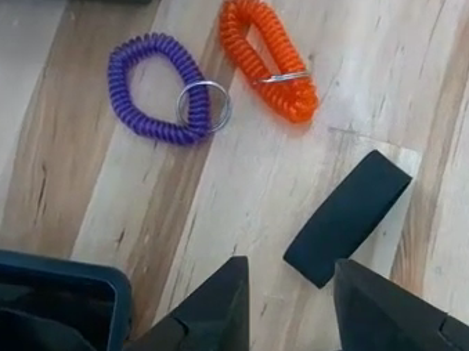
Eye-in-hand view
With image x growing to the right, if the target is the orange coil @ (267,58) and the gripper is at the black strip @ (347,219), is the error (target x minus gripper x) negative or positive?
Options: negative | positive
negative

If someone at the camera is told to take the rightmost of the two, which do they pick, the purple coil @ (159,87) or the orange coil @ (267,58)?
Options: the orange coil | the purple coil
the orange coil

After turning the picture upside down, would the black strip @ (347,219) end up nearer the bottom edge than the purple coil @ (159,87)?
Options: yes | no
no

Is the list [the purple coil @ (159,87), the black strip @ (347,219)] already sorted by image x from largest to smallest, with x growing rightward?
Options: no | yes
no

